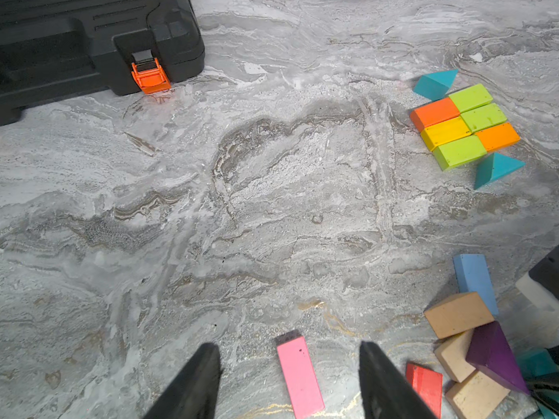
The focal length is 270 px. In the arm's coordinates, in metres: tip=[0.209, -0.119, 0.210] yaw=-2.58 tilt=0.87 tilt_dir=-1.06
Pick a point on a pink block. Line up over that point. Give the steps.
Pink block: pixel (292, 352)
Going straight down, the gripper lands at: (278, 338)
Error right in the picture ≈ 0.014 m
Error up in the picture ≈ -0.011 m
Picture right, in the arm's axes = (cos(yaw), sin(yaw)) = (cos(-2.58), sin(-2.58)) = (-0.846, -0.533)
Picture up, in the arm's axes = (-sin(yaw), cos(yaw)) = (0.533, -0.846)
Move = error right × picture right + error up × picture up = 0.014 × (-0.846, -0.533) + (-0.011) × (0.533, -0.846) = (-0.018, 0.002) m
New position = tip + move = (0.209, -0.119) + (-0.018, 0.002) = (0.191, -0.117) m
Distance to move = √((-0.018)² + 0.002²) = 0.018 m
Already lined up (within 0.02 m)? 0.018 < 0.02, so yes
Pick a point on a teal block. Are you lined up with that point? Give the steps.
Teal block: pixel (497, 164)
Going straight down, the gripper lands at: (278, 338)
Error right in the picture ≈ 0.265 m
Error up in the picture ≈ 0.182 m
Picture right, in the arm's axes = (cos(yaw), sin(yaw)) = (cos(-2.58), sin(-2.58)) = (-0.846, -0.533)
Picture up, in the arm's axes = (-sin(yaw), cos(yaw)) = (0.533, -0.846)
Move = error right × picture right + error up × picture up = 0.265 × (-0.846, -0.533) + 0.182 × (0.533, -0.846) = (-0.127, -0.295) m
New position = tip + move = (0.209, -0.119) + (-0.127, -0.295) = (0.082, -0.414) m
Distance to move = √((-0.127)² + (-0.295)²) = 0.321 m
Lined up (within 0.02 m)? 0.321 ≥ 0.02, so no
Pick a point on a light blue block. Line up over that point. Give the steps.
Light blue block: pixel (471, 266)
Going straight down, the gripper lands at: (278, 338)
Error right in the picture ≈ 0.212 m
Error up in the picture ≈ 0.069 m
Picture right, in the arm's axes = (cos(yaw), sin(yaw)) = (cos(-2.58), sin(-2.58)) = (-0.846, -0.533)
Picture up, in the arm's axes = (-sin(yaw), cos(yaw)) = (0.533, -0.846)
Move = error right × picture right + error up × picture up = 0.212 × (-0.846, -0.533) + 0.069 × (0.533, -0.846) = (-0.143, -0.171) m
New position = tip + move = (0.209, -0.119) + (-0.143, -0.171) = (0.066, -0.290) m
Distance to move = √((-0.143)² + (-0.171)²) = 0.223 m
Already lined up (within 0.02 m)? 0.223 ≥ 0.02, so no
